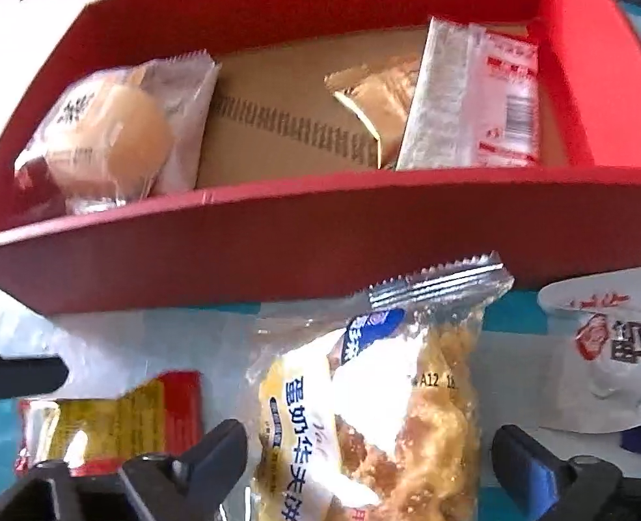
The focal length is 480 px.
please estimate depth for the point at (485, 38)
21.6 cm

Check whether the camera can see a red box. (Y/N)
Y

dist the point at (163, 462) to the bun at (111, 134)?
13.5 cm

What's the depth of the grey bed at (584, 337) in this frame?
grey bed not found

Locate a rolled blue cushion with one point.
not found

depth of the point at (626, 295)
14.1 cm

